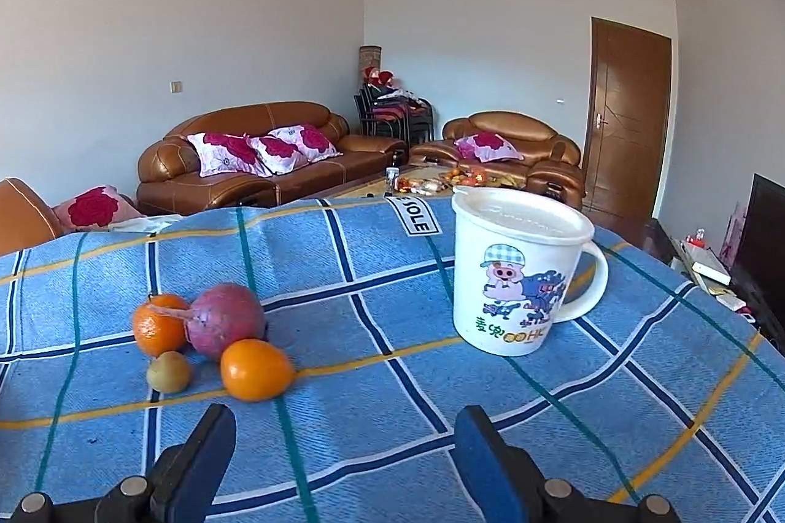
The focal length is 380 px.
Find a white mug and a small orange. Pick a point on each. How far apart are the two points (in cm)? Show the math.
White mug: at (521, 244), depth ~ 19.5 cm
Small orange: at (255, 371), depth ~ 20.4 cm
Difference in the image plane ~ 16.6 cm
Depth difference = 20.4 - 19.5 = 0.9 cm
Distance = sqrt(difference in the image plane**2 + depth difference**2) = sqrt(16.6**2 + 0.9**2) = 16.6 cm
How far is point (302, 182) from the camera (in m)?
2.29
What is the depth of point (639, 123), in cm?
254.8
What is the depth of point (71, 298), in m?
0.26
